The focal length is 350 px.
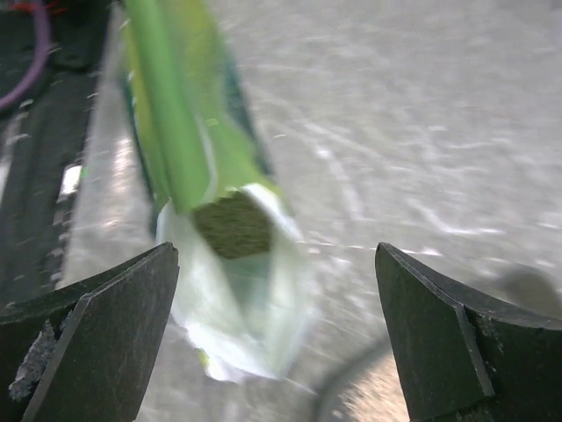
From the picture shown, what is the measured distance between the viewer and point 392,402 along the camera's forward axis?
386mm

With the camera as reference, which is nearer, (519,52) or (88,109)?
(88,109)

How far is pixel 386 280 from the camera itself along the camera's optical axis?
13.2cm

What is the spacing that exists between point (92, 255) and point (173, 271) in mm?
243

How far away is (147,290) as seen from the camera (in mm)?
118

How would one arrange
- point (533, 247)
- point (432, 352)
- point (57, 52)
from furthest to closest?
point (533, 247) > point (57, 52) > point (432, 352)

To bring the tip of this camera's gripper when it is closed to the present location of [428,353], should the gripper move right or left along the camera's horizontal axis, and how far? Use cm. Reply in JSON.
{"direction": "right", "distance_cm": 4.4}

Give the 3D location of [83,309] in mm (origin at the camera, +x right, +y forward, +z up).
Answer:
(-49, 82, -24)

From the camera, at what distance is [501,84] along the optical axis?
542mm

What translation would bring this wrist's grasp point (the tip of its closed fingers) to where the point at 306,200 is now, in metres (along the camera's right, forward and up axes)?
(0.027, 0.263, 0.028)

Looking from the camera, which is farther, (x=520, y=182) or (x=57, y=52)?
(x=520, y=182)

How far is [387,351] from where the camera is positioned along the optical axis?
0.351 metres

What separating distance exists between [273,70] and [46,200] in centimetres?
29.0

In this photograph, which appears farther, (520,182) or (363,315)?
(520,182)

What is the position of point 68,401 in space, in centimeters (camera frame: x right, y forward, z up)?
(-5.0, 7.8, -4.4)

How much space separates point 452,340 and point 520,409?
0.063ft

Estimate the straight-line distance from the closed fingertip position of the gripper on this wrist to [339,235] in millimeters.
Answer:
275

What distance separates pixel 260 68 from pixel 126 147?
18.7 cm

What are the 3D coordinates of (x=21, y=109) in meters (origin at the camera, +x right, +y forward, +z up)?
(-0.265, 0.340, 0.099)

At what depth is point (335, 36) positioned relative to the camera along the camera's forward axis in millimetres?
468

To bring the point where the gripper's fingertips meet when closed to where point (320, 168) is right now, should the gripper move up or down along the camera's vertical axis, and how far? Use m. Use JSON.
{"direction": "up", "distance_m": 0.069}

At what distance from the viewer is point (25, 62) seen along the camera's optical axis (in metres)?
0.347

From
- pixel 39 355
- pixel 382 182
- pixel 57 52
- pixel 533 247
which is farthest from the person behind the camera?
pixel 533 247

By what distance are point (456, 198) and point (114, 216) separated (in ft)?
1.407

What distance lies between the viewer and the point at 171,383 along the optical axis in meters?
0.336

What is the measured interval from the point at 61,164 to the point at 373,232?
353 millimetres

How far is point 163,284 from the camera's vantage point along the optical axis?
0.436 feet
